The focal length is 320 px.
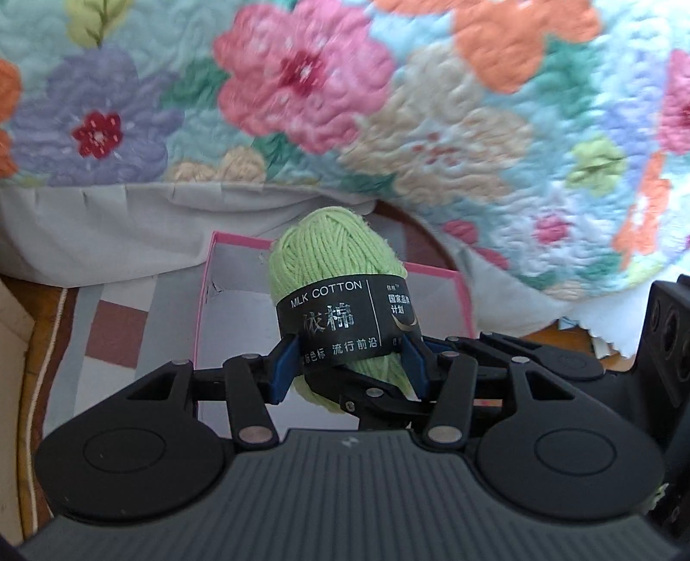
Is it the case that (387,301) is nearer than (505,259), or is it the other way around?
(387,301)

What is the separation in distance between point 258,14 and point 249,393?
0.888ft

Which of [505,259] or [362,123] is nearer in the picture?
[362,123]

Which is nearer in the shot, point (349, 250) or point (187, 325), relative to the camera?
point (349, 250)

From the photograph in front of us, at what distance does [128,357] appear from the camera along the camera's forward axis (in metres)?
0.270

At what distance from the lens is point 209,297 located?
0.333 m

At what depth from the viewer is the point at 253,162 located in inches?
11.68

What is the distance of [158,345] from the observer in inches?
11.53

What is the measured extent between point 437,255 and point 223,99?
0.978ft

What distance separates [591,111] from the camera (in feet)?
0.604

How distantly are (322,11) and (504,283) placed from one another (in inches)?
14.31

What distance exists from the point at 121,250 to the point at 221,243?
122 mm

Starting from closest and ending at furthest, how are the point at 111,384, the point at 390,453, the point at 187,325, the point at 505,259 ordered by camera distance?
the point at 390,453 → the point at 111,384 → the point at 187,325 → the point at 505,259

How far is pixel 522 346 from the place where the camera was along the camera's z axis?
165 mm

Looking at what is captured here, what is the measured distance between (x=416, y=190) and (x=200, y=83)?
22.9cm

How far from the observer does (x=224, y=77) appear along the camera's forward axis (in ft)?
0.756

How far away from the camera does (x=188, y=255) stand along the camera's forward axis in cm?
33.7

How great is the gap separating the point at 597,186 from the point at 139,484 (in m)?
0.354

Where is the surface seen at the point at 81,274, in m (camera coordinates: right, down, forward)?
(-0.290, 0.009, 0.262)

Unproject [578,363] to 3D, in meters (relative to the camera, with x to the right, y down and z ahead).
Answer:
(0.127, 0.054, 0.138)

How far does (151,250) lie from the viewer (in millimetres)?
305

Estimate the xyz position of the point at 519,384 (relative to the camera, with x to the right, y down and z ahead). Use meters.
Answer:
(0.048, 0.033, 0.077)

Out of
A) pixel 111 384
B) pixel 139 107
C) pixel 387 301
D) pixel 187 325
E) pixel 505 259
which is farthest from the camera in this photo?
pixel 505 259
